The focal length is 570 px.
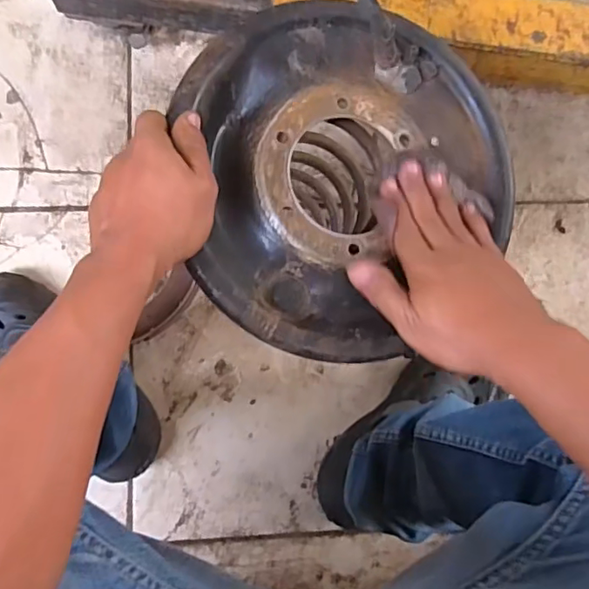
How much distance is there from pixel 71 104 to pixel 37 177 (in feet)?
0.338

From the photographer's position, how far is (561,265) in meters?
0.763

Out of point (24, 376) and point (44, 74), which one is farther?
point (44, 74)

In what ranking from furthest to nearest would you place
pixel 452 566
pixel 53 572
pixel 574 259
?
1. pixel 574 259
2. pixel 452 566
3. pixel 53 572

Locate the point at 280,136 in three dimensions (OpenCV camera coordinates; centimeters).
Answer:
(-1.0, -11.8, 41.2)

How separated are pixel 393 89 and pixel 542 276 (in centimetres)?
43.0

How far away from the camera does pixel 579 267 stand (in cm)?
76.4

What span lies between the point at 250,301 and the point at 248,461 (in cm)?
37.6

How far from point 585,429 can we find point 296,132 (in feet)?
0.873

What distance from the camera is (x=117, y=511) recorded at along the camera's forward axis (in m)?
0.679

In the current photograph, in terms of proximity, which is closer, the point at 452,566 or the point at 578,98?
the point at 452,566

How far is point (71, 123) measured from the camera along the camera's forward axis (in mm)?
698

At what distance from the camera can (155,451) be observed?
66.2cm

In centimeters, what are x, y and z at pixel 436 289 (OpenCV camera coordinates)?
(9.3, -0.5, 37.8)

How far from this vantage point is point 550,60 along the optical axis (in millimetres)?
599

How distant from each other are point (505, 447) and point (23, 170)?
24.50 inches

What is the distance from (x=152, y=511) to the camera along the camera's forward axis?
2.263 feet

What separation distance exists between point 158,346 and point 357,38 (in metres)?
0.432

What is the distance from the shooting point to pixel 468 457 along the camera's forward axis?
1.678 ft

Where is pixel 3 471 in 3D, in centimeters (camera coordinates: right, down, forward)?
(-12.1, 7.3, 23.9)

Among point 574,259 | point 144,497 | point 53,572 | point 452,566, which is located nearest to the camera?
point 53,572

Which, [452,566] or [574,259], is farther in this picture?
[574,259]

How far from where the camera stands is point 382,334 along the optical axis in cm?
41.2
